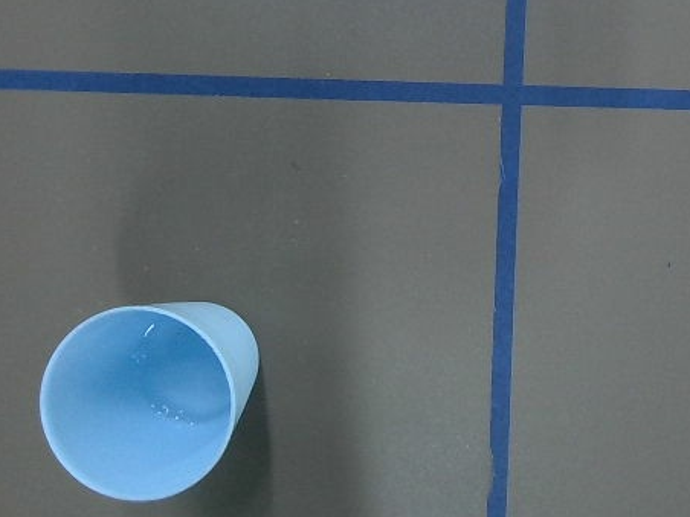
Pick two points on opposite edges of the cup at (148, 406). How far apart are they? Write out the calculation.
Physical size: about 8.5 cm
Opposite edges: (148, 305), (148, 499)
Apparent size = 499 - 305 = 194 px
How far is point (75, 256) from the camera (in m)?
0.354
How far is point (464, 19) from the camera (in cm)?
35.1
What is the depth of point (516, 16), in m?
0.351
